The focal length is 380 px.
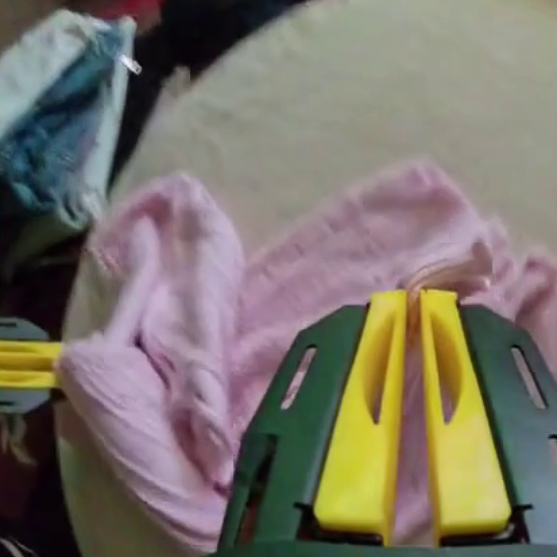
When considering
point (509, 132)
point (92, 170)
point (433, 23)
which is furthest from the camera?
point (92, 170)

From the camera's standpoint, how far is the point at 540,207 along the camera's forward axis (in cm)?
23.7

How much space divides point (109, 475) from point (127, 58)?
54.1 centimetres

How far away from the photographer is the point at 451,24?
13.42 inches

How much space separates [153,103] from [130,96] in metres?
0.038

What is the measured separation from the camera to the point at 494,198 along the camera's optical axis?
0.256 metres

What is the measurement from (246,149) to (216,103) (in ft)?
0.341

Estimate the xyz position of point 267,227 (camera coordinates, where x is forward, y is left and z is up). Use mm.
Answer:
(336, 10, 45)

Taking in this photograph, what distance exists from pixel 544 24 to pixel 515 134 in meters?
0.182

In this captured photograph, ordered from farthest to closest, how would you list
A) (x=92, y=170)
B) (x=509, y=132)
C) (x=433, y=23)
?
(x=92, y=170), (x=433, y=23), (x=509, y=132)

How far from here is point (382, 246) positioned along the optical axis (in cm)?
27.6

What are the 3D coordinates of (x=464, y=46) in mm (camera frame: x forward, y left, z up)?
(322, -176, 251)

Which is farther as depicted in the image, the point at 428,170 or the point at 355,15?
the point at 355,15

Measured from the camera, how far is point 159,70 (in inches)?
22.62

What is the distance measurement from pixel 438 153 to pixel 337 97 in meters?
0.129

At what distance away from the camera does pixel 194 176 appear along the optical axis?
40.6cm

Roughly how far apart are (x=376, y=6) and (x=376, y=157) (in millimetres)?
254

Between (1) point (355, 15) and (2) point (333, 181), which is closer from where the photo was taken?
(2) point (333, 181)

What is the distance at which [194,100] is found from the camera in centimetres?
46.3

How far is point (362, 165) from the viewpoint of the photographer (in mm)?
317

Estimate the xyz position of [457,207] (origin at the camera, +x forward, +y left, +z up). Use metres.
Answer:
(0.258, -0.132, 0.056)

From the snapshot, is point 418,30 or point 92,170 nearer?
point 418,30

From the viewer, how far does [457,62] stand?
0.317 m
